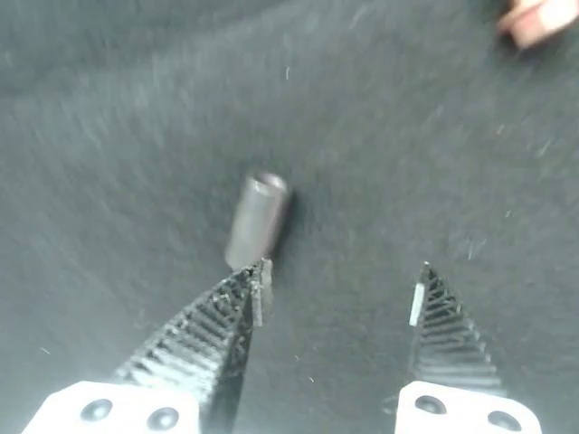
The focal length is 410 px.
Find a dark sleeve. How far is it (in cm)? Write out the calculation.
Pixel: (255, 220)
Endpoints: (233, 215), (279, 229)
Size in pixels = √((279 − 233)² + (229 − 215)²) = 48 px
Real size ≈ 2.3 cm
Depth = focal length × real size ÷ size in pixels = 410 × 2.3 ÷ 48 = 19.6 cm
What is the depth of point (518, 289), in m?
0.16
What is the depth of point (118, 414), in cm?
7.3
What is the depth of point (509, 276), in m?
0.16
